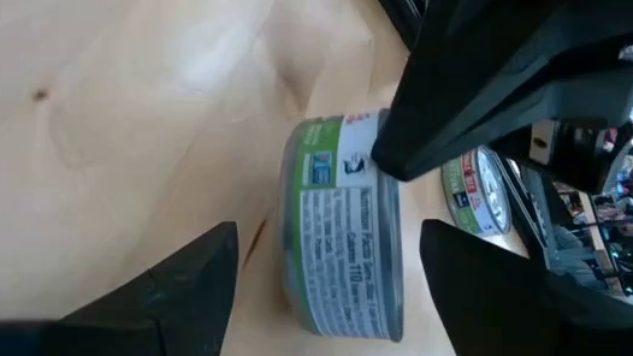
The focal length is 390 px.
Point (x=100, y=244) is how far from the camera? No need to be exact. The camera is 0.11 m from point (x=100, y=244).
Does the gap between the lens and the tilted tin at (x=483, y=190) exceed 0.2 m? Yes.
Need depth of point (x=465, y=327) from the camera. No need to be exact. Maybe 0.09 m.
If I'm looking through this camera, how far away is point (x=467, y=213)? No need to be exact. It's roughly 0.35 m from the lens.
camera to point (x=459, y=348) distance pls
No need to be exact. The depth is 0.09 m.
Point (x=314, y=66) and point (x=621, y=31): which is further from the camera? The more distant is point (x=314, y=66).
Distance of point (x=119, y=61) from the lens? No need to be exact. I'd say 0.13 m.
